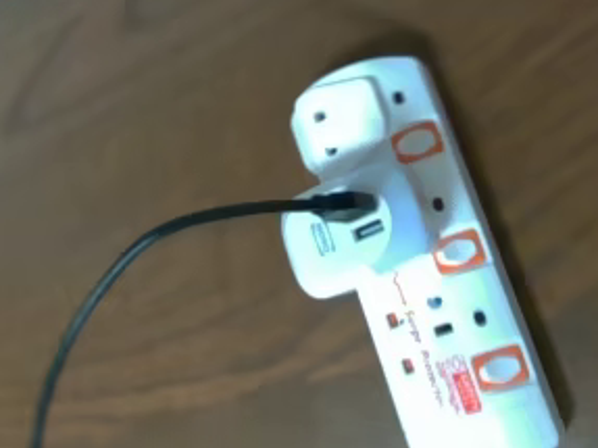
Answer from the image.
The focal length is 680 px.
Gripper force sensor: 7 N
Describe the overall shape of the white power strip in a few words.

Long with rounded corners

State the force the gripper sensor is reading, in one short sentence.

The gripper force sensor reads 7 N.

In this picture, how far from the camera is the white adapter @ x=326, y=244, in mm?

Somewhere near 305 millimeters.

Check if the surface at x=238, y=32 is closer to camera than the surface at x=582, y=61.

No

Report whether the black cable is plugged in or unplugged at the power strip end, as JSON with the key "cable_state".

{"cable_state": "plugged in"}

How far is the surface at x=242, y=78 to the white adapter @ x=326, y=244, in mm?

Roughly 138 millimeters in a straight line.

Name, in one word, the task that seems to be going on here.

Charging

